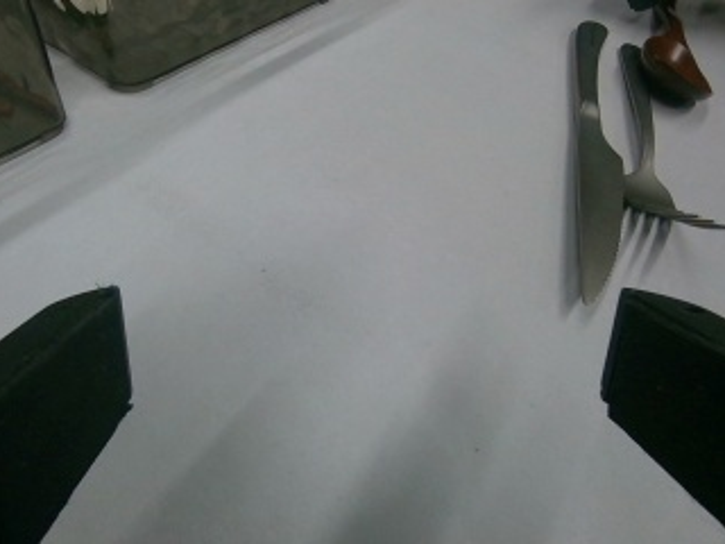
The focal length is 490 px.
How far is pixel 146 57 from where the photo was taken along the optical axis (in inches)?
7.54

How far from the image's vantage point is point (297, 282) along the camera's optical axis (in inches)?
6.16

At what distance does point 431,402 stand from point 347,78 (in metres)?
0.16

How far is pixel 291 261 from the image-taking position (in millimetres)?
161

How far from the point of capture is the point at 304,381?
0.14m

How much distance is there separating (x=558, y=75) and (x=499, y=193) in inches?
4.48

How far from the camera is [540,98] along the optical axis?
0.836 feet

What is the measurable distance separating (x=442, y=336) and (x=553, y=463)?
4.5cm

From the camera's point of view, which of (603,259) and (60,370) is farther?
(603,259)

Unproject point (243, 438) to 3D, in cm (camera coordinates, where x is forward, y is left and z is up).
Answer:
(12.3, 3.1, -4.3)

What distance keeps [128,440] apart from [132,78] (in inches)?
5.81

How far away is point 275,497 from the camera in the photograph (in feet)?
0.38

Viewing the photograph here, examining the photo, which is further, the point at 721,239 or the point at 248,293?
the point at 721,239

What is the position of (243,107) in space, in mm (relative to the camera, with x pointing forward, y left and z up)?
(204, 51, 69)

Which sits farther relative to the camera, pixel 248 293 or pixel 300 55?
pixel 300 55

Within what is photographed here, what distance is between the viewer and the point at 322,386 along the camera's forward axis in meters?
0.14

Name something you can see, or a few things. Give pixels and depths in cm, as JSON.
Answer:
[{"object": "knife", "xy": [594, 193], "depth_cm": 20.5}]

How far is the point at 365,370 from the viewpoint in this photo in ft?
0.47
